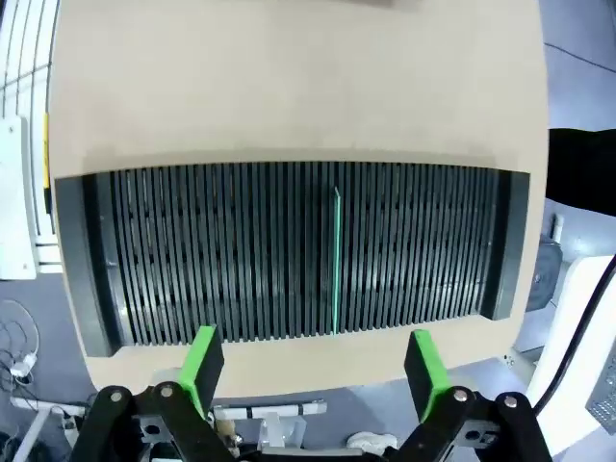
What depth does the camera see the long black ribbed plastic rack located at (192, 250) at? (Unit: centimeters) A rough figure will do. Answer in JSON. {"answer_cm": 31}
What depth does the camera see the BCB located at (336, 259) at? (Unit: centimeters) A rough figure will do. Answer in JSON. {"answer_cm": 32}
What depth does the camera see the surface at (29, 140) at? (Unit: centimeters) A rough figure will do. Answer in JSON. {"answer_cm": 37}
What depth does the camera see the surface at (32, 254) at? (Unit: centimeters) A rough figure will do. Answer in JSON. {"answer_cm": 40}
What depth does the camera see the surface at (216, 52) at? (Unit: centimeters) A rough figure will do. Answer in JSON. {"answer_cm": 28}
